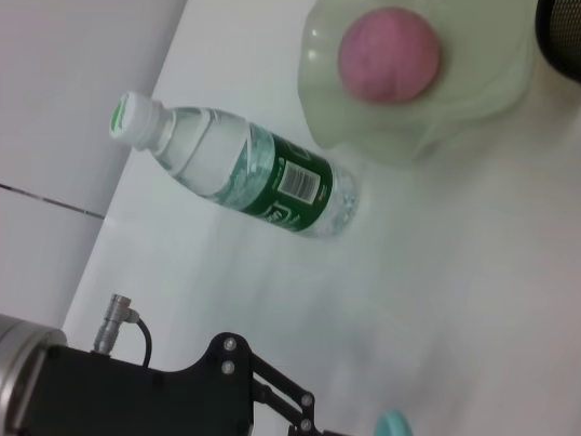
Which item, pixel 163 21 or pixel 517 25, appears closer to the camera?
pixel 517 25

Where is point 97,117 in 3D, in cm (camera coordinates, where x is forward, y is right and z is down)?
(81.9, -24.2, -12.6)

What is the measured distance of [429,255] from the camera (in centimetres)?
40.7

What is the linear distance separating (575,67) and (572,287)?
4.65 inches

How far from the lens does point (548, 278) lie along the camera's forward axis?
1.125 ft

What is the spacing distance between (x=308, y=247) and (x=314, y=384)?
0.342 feet

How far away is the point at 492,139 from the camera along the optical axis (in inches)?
15.68

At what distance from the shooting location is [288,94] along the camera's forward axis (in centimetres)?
58.7

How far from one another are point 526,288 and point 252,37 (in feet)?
1.398

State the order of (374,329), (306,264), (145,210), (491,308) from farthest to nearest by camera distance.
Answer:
(145,210) → (306,264) → (374,329) → (491,308)

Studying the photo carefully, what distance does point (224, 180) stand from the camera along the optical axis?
413 millimetres

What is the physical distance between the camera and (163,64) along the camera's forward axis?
2.751ft

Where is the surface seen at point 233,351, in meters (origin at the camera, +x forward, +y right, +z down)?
(0.287, -0.025, 0.058)

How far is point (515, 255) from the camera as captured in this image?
0.361 meters

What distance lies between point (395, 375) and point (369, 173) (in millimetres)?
148

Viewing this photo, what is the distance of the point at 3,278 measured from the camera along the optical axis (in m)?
0.793

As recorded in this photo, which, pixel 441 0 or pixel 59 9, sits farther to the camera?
pixel 59 9

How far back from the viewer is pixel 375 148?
44.3 centimetres

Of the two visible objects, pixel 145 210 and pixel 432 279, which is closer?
pixel 432 279

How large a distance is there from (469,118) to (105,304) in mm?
486

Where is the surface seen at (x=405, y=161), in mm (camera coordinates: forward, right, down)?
(447, 78, -38)

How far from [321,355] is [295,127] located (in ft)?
0.678

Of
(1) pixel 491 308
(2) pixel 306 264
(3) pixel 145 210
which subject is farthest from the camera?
(3) pixel 145 210
